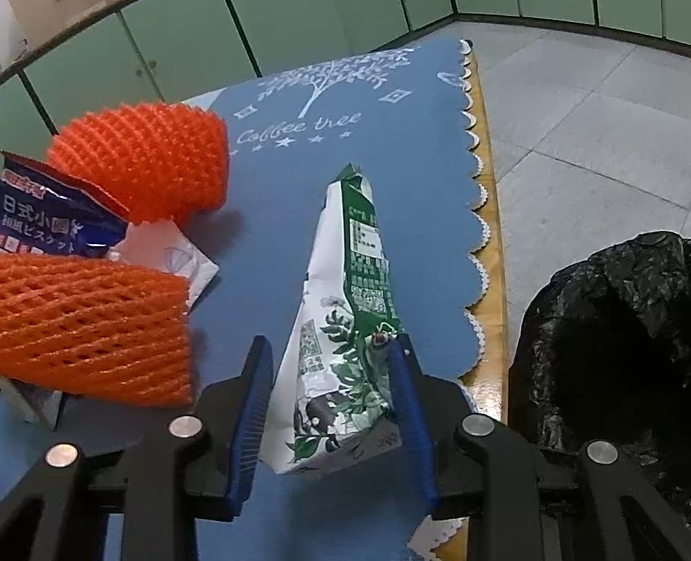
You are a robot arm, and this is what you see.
Depth of point (516, 190) from the viewer? Answer: 101.0cm.
Compute the depth of point (306, 504) in camera coordinates. Answer: 14.6cm.
For this image, determine the depth of point (451, 220). Answer: 23.7cm.
Estimate the camera's range to point (501, 76). Answer: 148.1cm.
Is point (610, 106) nearer the camera than point (138, 146) is? Answer: No.
please estimate depth for point (53, 75) Answer: 115.0cm.
Could you tell me how far apart point (516, 190) and point (451, 220) really are? Answer: 88.3cm.
I want to know how far point (306, 504) is from point (138, 146). Answer: 20.1cm.
